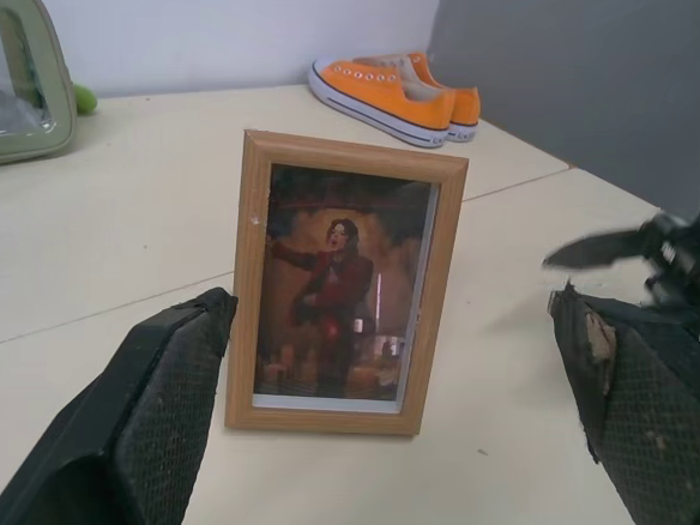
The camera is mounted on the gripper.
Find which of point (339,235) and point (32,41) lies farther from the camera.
point (32,41)
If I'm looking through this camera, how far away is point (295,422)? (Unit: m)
0.252
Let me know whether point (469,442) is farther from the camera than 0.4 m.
no
